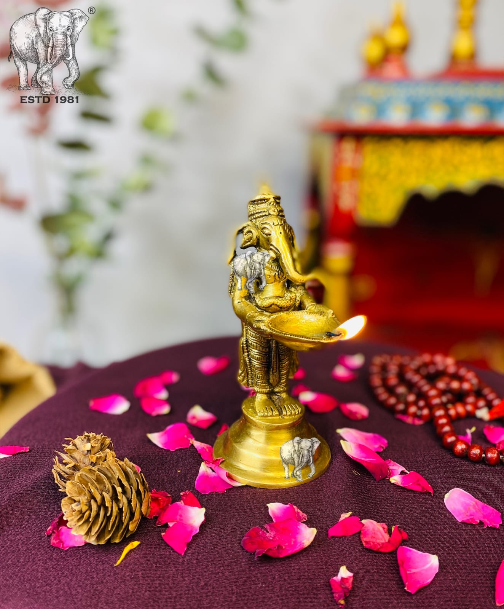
What is the maximum extent of the brass ganesh statue at (272, 354)? I need it in m. 0.156
In the real world, how wide is the brass ganesh statue at (272, 354)? I need it in m. 0.056
Between the pink rose petal at (278, 538) and the brass bell-shaped pedestal base at (266, 446), who has larger size in reality? brass bell-shaped pedestal base
Tell me the distance from the viewpoint to the brass bell-shaped pedestal base at (266, 446). I need it in m. 0.436
How far would I have to move to get from the brass bell-shaped pedestal base at (266, 446) to the pink rose petal at (278, 538) in a straight line? I need it in m. 0.059
